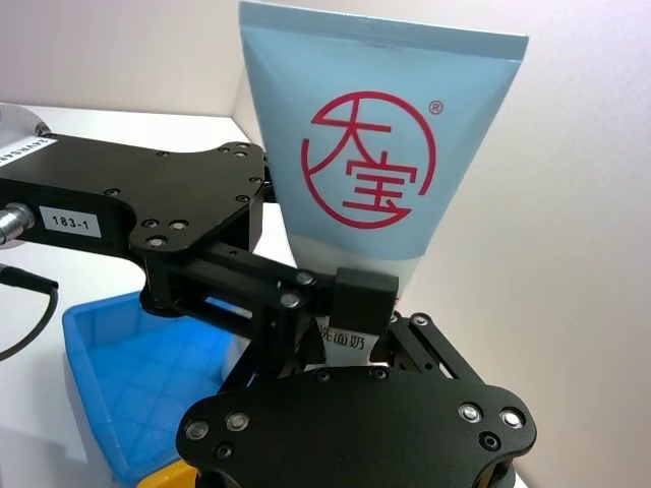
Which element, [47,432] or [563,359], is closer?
[47,432]

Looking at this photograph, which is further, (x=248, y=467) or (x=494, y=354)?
(x=494, y=354)

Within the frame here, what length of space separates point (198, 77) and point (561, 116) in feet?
2.34

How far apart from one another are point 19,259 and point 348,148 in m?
0.53

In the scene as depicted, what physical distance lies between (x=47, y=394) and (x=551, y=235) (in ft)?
1.76

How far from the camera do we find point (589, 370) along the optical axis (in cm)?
42.1

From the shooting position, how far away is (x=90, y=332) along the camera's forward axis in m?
0.41

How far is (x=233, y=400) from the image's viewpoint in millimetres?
113

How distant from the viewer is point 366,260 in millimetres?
134

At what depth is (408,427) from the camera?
0.353 feet

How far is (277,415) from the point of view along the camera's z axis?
11.0cm

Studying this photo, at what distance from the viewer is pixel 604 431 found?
0.42 metres

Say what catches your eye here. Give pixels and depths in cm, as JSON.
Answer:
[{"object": "pale blue tube", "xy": [376, 153], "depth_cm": 11.9}]

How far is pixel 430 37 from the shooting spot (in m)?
0.11

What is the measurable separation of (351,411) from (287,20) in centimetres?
10.7

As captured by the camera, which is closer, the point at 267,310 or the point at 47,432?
the point at 267,310

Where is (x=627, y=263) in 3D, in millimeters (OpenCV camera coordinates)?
(288, 20, 380)

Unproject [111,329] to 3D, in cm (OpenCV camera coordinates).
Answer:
(-23.5, 9.4, 43.1)
